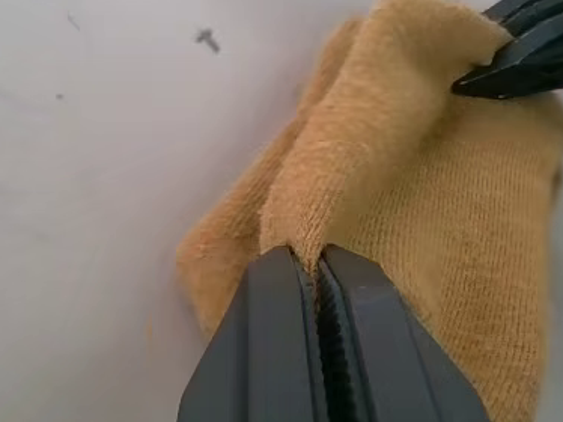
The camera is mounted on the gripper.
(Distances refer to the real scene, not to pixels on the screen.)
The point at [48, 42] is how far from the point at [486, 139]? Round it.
Approximately 5 inches
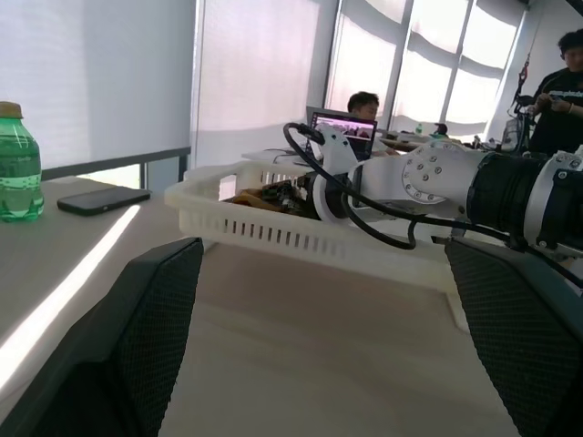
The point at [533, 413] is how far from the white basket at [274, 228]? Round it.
Approximately 11 inches
